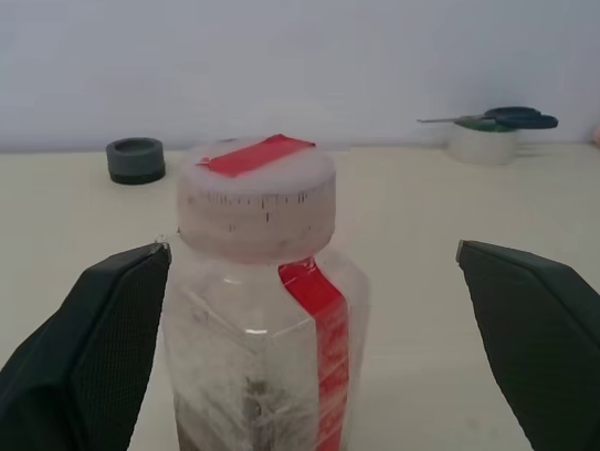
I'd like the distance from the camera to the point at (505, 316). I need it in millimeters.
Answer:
~85 mm
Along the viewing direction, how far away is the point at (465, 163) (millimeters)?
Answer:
~589 mm
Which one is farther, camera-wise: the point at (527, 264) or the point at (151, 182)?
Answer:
The point at (151, 182)
